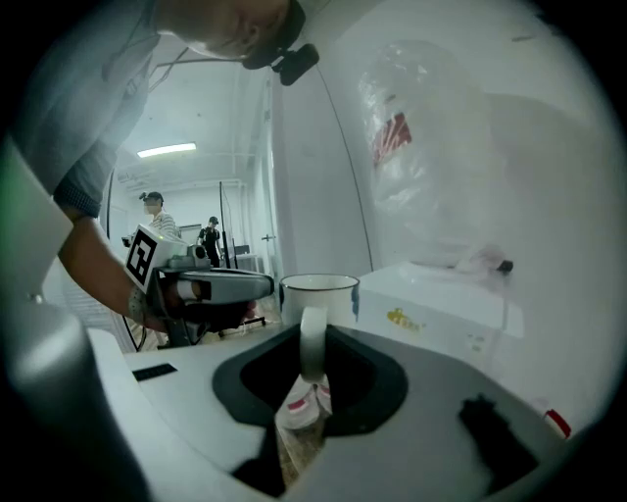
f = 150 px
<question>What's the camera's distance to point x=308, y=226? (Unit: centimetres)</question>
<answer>74.9</answer>
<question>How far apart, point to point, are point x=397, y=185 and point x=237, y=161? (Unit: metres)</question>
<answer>4.266</answer>
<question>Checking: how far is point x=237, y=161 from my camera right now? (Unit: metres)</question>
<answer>3.221</answer>
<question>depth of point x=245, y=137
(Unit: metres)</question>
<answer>2.623</answer>
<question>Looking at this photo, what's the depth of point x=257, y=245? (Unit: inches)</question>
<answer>153.6</answer>
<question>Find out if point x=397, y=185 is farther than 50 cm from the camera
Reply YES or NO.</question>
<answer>NO.</answer>
